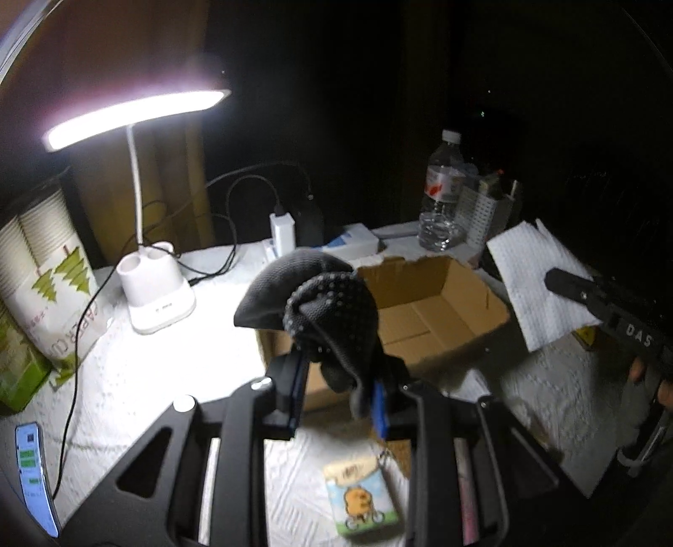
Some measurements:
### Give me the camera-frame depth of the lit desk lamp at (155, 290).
Roughly 29.3 centimetres.

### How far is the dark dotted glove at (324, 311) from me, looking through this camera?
Roughly 8.5 centimetres.

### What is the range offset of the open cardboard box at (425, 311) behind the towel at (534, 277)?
Roughly 17.4 centimetres.

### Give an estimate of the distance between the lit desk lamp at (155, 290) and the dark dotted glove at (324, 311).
Roughly 32.0 centimetres.

